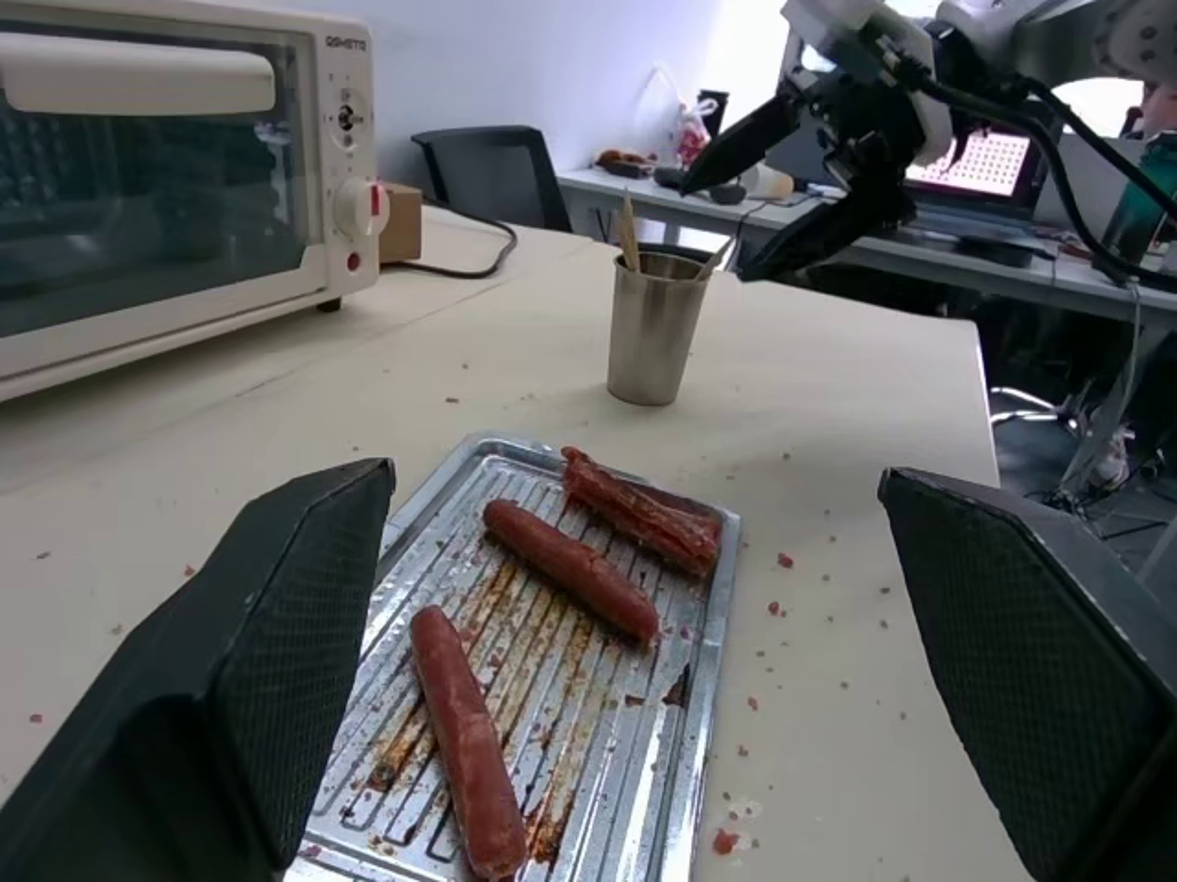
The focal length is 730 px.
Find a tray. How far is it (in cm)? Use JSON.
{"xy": [602, 721], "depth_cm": 23.7}
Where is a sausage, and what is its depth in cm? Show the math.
Pixel: (464, 726)
Edge pixels: (439, 749), (496, 734)
Size in the image = √((496 − 439)² + (749 − 734)²) = 59 px
True size ≈ 1.7 cm
Depth = focal length × true size / size in the image = 730 × 1.7 / 59 = 21.0 cm
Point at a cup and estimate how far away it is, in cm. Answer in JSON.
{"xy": [659, 298], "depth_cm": 41.9}
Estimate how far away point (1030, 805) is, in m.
0.07
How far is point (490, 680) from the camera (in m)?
0.25
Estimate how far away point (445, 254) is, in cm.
75.1
